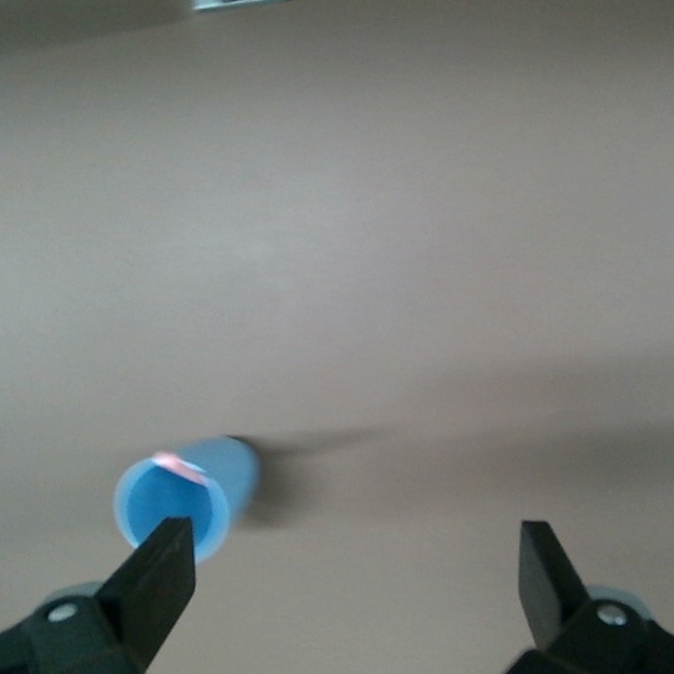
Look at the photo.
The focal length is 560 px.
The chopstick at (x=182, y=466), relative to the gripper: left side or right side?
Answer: Left
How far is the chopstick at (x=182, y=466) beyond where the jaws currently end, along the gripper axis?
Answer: 22.3 centimetres
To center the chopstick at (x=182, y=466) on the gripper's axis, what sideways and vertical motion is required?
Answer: 14.0 centimetres to the left / 6.2 centimetres down
